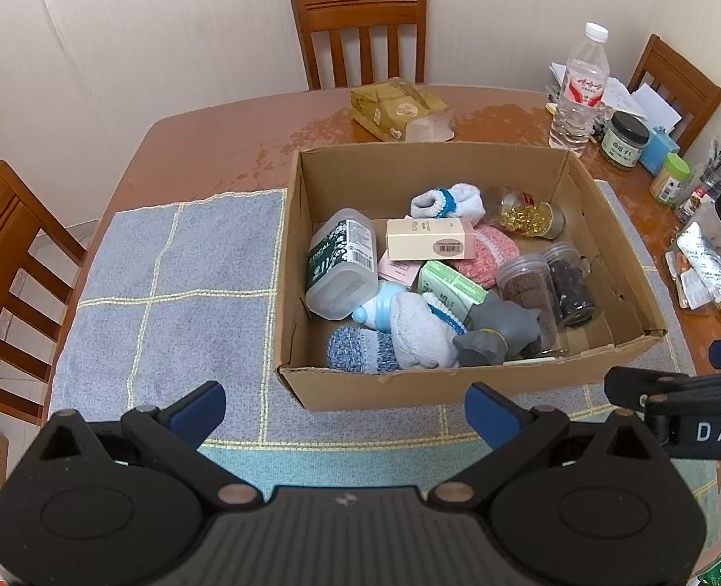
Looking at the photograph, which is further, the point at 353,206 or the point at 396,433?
the point at 353,206

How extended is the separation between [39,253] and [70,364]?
1.823 m

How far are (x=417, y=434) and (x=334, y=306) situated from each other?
0.125 m

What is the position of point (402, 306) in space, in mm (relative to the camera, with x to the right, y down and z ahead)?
(30, 9, 260)

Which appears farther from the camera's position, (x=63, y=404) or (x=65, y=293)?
(x=65, y=293)

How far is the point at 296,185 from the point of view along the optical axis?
298 mm

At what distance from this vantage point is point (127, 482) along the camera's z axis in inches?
2.08

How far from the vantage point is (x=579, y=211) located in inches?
12.56

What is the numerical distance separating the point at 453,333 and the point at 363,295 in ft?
0.256

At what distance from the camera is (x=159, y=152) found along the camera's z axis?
1.665 feet

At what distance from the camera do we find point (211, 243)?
1.277 ft

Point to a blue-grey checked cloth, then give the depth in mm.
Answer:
(187, 282), 363 mm

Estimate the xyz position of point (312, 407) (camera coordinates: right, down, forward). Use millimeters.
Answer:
(-38, 91, 282)

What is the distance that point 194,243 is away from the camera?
0.392m

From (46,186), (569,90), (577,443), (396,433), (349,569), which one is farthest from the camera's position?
(46,186)

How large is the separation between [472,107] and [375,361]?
478mm

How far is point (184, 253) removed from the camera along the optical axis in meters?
0.384

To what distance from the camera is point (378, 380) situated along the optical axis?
8.36 inches
